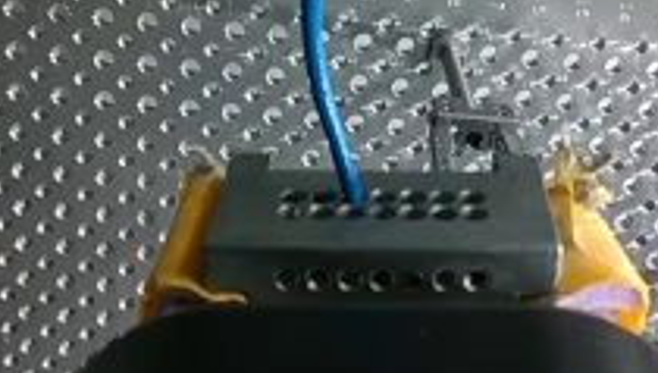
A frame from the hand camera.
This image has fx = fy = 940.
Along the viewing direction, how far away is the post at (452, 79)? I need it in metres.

0.404 m.

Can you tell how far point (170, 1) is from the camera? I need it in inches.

17.0 in.

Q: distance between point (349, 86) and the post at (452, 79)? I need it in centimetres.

6.0 cm.

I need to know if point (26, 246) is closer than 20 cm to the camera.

No.

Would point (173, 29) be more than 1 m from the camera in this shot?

No.

